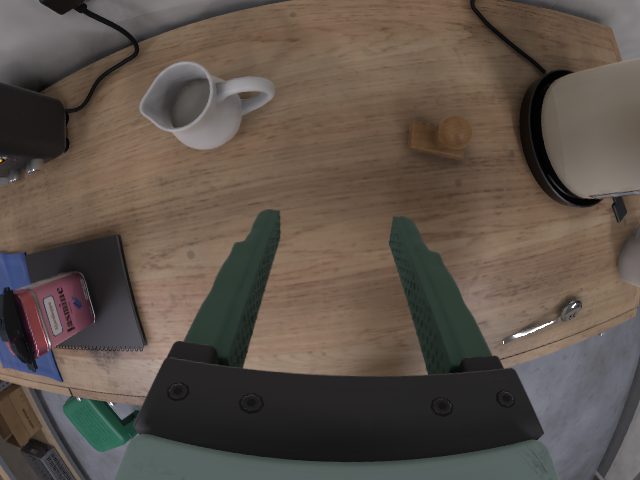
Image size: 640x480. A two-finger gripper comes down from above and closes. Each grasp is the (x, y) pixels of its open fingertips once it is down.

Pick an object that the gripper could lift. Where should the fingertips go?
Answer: [[166, 140], [226, 74]]

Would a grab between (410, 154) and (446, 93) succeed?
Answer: No

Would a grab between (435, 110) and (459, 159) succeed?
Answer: Yes

